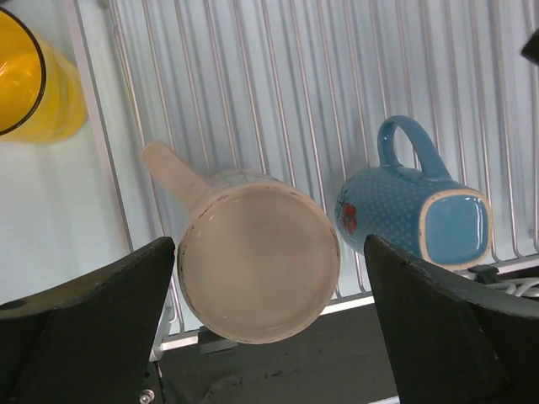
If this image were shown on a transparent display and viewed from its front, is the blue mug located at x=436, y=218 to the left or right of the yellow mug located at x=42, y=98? right
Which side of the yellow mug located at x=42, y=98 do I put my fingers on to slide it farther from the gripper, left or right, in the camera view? right
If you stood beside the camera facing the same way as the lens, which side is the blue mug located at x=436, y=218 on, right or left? right
